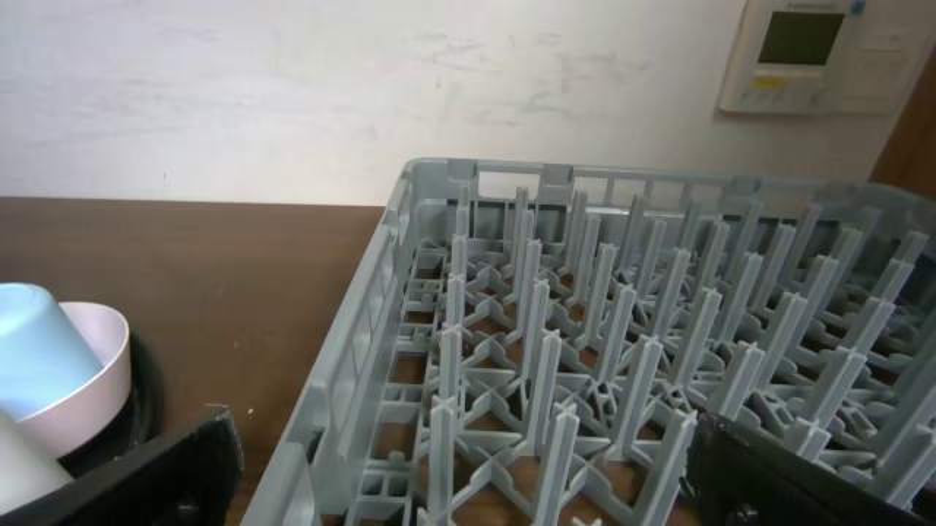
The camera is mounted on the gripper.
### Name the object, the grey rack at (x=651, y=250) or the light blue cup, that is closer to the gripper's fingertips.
the light blue cup

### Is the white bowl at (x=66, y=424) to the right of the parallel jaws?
no

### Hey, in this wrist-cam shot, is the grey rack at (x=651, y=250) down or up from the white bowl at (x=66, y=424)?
up

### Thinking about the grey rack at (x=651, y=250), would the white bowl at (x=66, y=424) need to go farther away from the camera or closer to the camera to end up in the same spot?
farther

